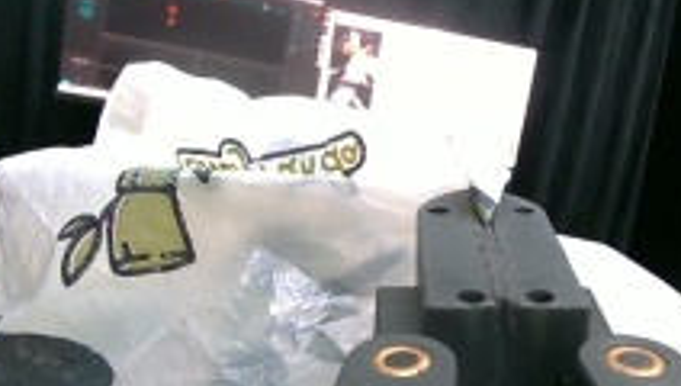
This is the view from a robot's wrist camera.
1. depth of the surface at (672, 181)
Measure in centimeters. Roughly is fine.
147 centimeters
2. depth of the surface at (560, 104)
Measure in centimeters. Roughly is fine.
237 centimeters
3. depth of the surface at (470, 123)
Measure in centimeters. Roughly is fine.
191 centimeters
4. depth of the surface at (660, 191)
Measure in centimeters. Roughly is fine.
147 centimeters
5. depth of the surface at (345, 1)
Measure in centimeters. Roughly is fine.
209 centimeters
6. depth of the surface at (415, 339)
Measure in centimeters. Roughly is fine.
8 centimeters
